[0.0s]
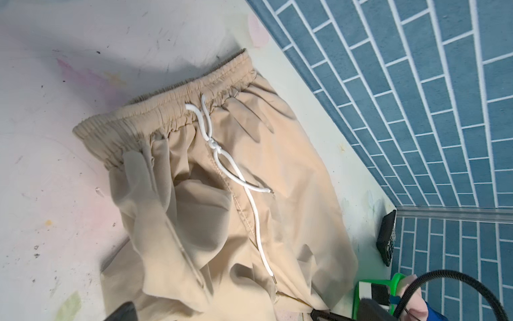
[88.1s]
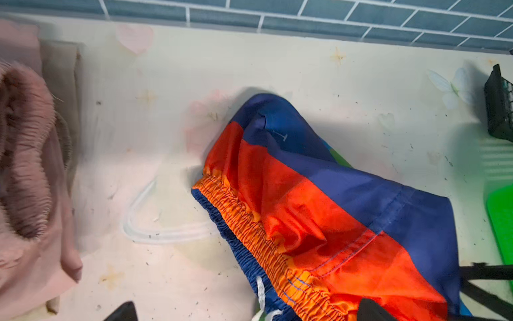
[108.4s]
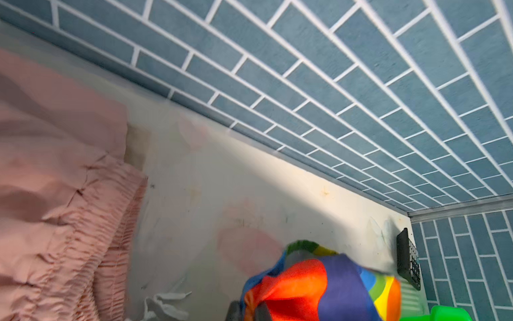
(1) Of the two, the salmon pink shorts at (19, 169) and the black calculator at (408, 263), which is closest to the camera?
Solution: salmon pink shorts
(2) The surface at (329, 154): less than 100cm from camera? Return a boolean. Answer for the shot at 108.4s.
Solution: true
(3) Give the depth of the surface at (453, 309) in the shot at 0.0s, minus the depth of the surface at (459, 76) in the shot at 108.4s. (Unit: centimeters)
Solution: 36.7
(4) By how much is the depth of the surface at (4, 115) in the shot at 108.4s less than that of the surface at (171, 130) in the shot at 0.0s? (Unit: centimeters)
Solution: 8.6
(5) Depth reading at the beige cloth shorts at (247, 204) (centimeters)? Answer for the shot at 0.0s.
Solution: 33.5
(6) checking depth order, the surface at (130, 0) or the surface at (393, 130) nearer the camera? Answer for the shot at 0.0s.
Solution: surface at (130, 0)
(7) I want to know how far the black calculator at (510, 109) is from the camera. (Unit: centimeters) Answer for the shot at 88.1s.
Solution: 44.7
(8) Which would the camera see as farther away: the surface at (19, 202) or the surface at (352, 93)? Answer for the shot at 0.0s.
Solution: surface at (352, 93)
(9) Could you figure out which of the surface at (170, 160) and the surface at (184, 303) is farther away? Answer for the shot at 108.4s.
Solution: surface at (170, 160)
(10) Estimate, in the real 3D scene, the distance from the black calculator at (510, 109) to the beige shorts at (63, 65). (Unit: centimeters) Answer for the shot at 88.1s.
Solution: 74.1
